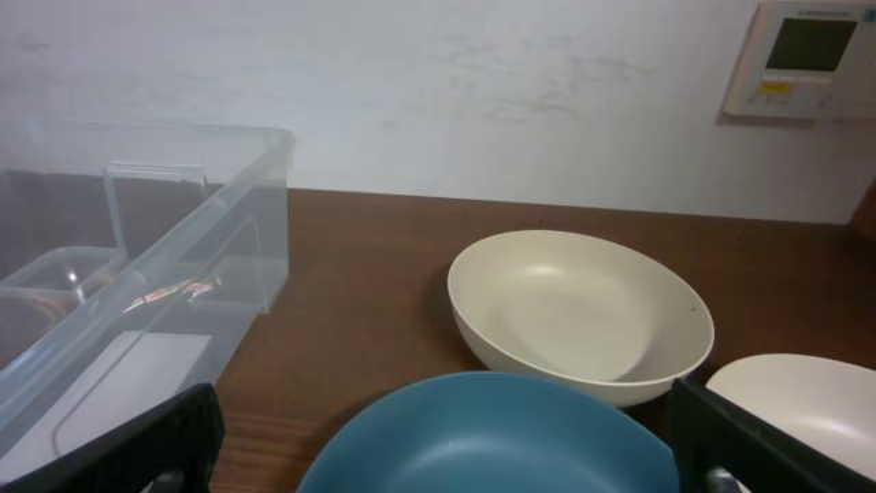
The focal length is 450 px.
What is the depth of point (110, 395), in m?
0.21
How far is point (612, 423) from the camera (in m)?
0.25
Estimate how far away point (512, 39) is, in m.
0.53
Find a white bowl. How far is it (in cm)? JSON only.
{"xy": [579, 315], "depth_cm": 40.1}
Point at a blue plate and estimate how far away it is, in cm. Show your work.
Pixel: (482, 432)
Opposite edges: (338, 432), (650, 432)
Size in pixels = 650 − 338 = 312 px
Physical size ≈ 16.8 cm
Distance = focal length × physical size / size in pixels = 450 × 16.8 / 312 = 24.2 cm
